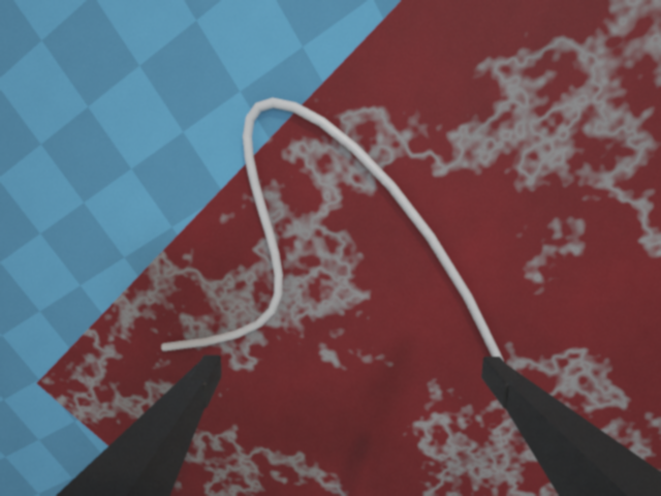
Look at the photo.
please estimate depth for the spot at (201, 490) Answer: Roughly 0.264 meters.
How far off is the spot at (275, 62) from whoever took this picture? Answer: Roughly 0.181 meters.
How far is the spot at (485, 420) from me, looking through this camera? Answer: Roughly 0.220 meters.
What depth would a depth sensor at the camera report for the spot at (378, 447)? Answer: Roughly 0.235 meters.
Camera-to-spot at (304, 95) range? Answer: Roughly 0.184 meters.
